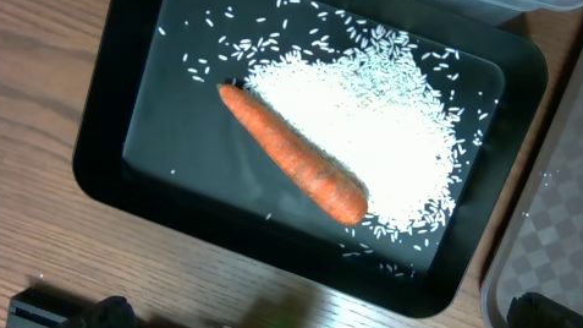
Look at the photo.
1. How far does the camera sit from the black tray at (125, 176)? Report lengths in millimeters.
Its depth is about 304 millimeters.
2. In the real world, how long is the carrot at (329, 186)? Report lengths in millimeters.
around 135 millimeters
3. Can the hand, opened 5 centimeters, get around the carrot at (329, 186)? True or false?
True.
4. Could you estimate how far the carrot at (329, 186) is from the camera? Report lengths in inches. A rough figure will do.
Estimated at 11 inches.
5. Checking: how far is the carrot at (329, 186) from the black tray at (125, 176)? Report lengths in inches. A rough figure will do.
I get 6 inches.
